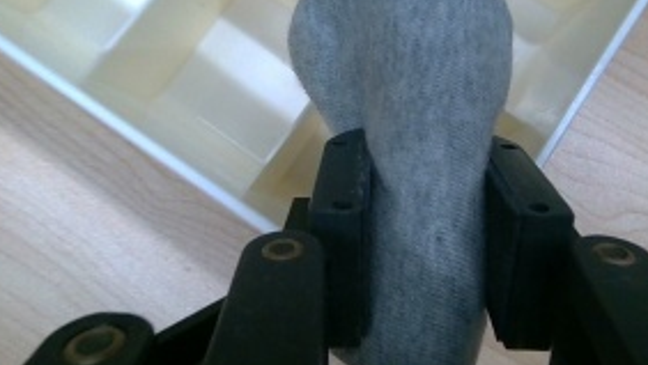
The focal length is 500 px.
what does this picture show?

a robot gripper pinching a soft grey sock-like item over a pale compartment box on a wooden-looking table.

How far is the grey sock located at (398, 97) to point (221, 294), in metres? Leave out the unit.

0.138

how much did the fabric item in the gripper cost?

can't tell from the photo

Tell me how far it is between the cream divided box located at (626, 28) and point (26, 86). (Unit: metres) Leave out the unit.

0.207

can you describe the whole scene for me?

a black two-fingered gripper is holding a grey sock-like piece of fabric. behind it is a cream plastic box with dividers, sitting on a light wood-grain surface.

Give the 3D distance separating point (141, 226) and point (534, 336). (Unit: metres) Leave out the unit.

0.157

